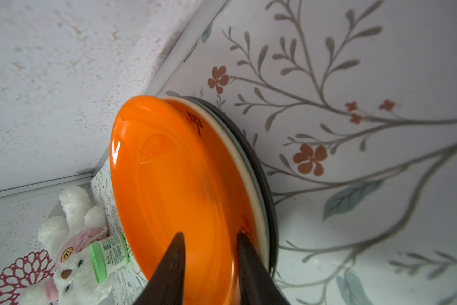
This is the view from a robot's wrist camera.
**how far is the orange plate near <167, 180> away from the gripper tips**
78mm

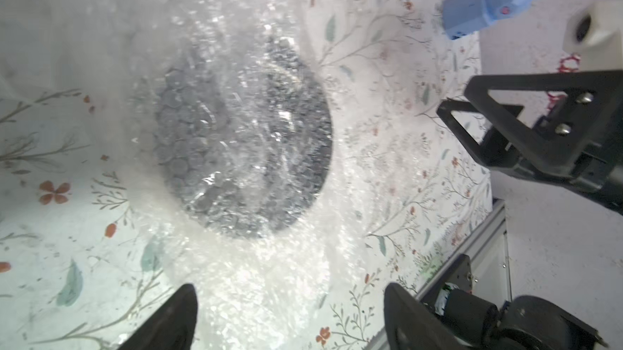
**how far is the black plate near <242, 141> away from the gripper tips**
122mm

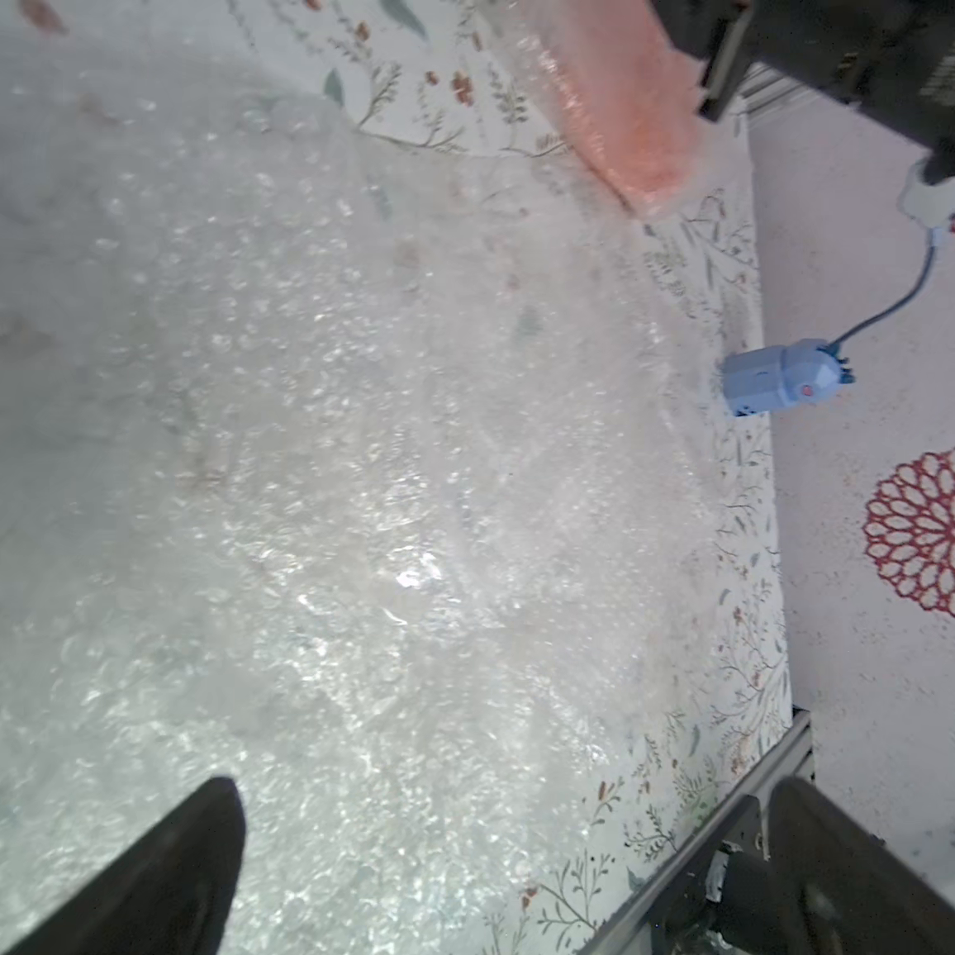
**how far is the plain orange plate near <627, 130> away from the gripper tips**
409mm

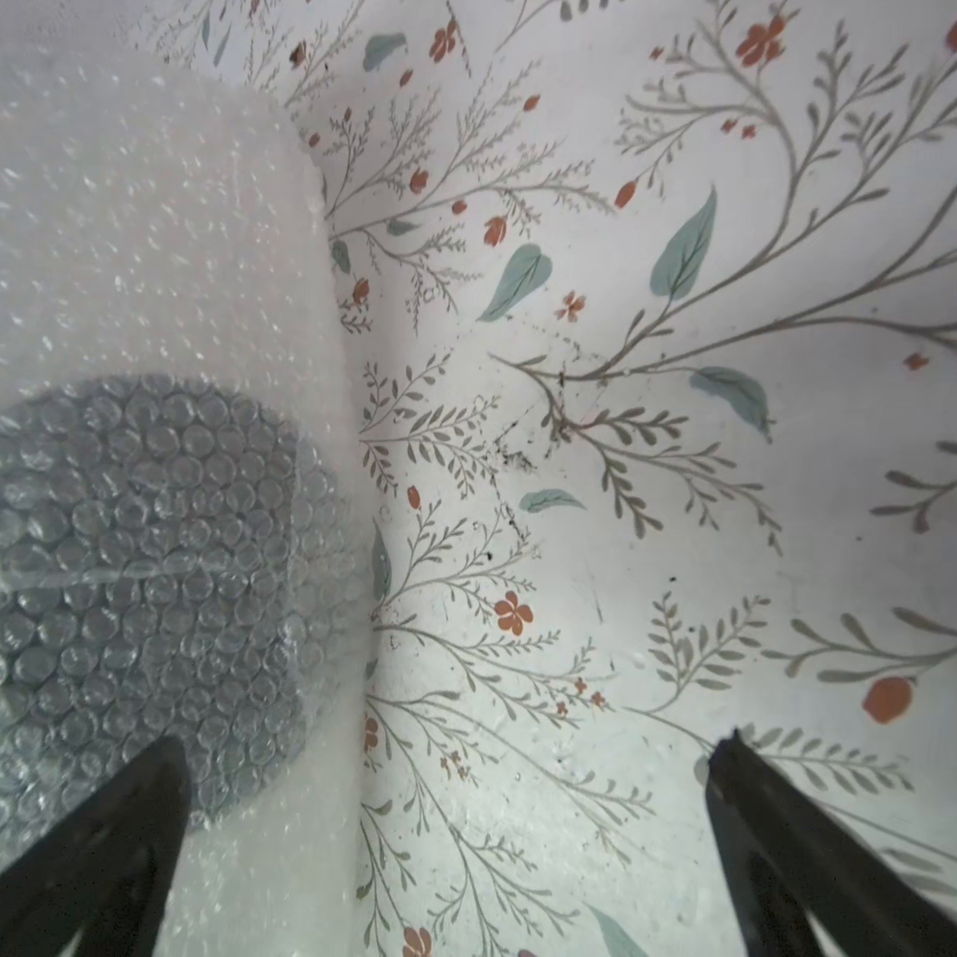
**how far is the black plate near <123, 579> away from the gripper tips**
118mm

